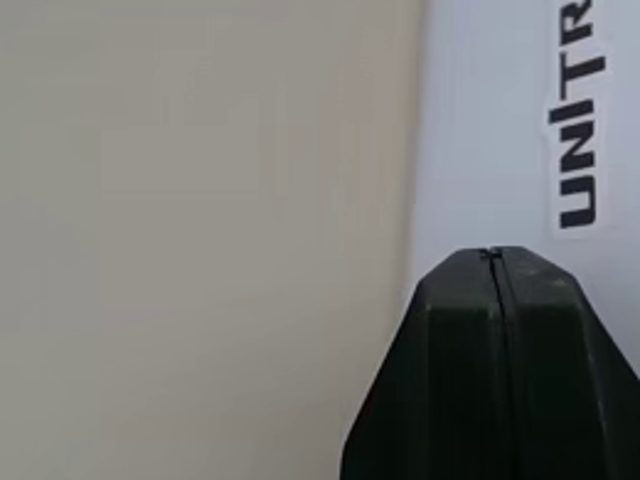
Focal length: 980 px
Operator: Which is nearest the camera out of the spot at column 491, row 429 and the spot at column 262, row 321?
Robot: The spot at column 491, row 429
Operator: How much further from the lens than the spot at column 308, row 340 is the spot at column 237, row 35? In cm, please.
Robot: 3.9 cm
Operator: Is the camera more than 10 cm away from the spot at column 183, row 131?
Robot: Yes
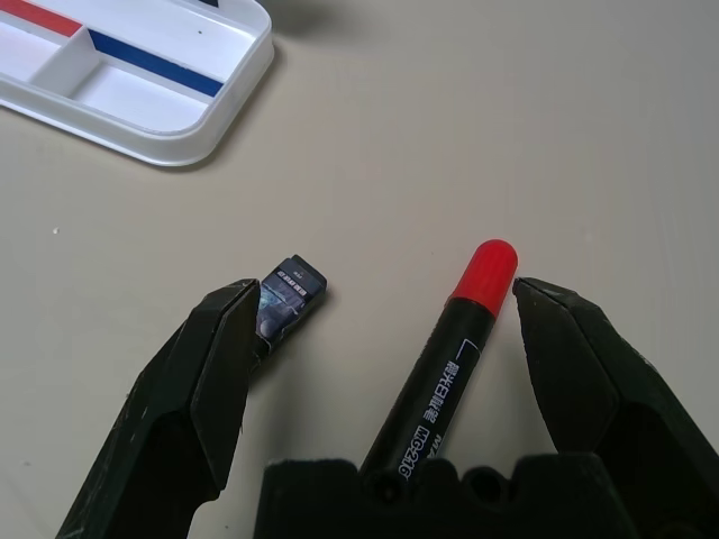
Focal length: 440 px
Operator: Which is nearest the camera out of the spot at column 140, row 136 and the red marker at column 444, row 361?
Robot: The red marker at column 444, row 361
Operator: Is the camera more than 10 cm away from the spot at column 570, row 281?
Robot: Yes
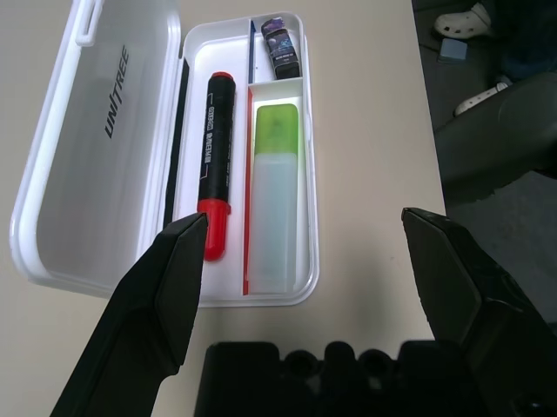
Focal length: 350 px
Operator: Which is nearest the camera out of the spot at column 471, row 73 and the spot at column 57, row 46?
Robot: The spot at column 57, row 46
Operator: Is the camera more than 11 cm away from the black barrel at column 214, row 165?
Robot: Yes
